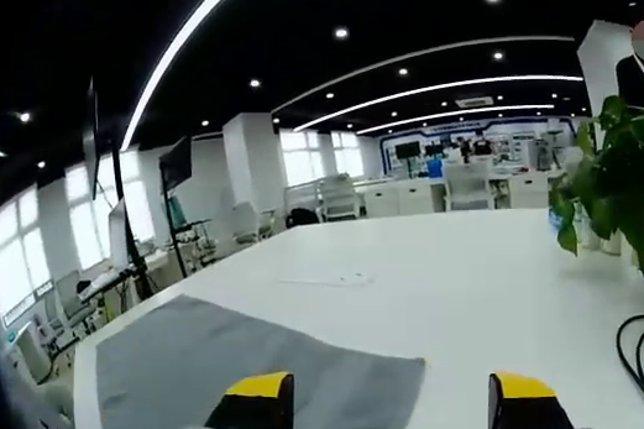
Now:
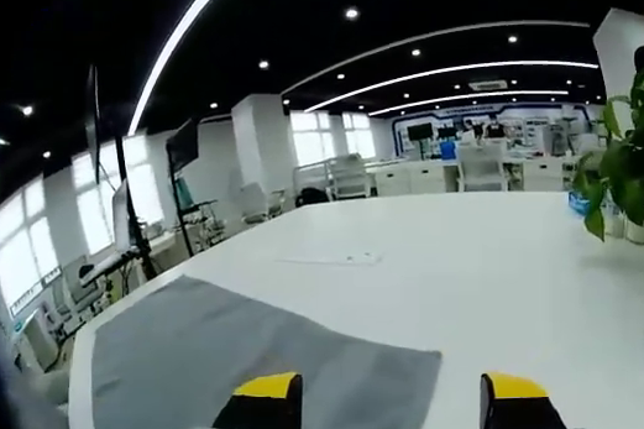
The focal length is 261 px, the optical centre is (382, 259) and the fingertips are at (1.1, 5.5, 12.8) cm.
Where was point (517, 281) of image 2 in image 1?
[494, 295]
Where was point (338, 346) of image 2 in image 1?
[335, 358]
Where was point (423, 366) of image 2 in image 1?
[408, 372]
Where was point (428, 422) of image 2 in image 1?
[412, 421]
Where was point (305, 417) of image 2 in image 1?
[298, 418]
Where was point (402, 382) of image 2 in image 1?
[391, 387]
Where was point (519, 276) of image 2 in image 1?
[497, 291]
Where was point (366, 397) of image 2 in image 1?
[360, 401]
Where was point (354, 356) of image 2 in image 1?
[349, 366]
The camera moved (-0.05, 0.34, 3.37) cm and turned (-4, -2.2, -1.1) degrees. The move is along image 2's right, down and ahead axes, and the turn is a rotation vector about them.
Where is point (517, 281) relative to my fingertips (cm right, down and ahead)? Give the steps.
In image 1: (494, 295)
Lens distortion: too large to triangulate
Estimated depth ~ 30.8 cm
Right of the camera ~ 17.6 cm
Down from the camera ~ 2.8 cm
Offset = (right, down, depth) - fingertips = (17.6, 2.8, 30.8) - (1.1, 5.5, 12.8) = (16.5, -2.7, 18.0) cm
Would the fingertips close on that exact spot? no
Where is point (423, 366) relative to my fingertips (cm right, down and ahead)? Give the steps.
In image 1: (408, 372)
Lens distortion: too large to triangulate
Estimated depth ~ 21.4 cm
Right of the camera ~ 3.6 cm
Down from the camera ~ 9.3 cm
Offset = (right, down, depth) - fingertips = (3.6, 9.3, 21.4) - (1.1, 5.5, 12.8) = (2.5, 3.8, 8.6) cm
Would the fingertips close on that exact spot? no
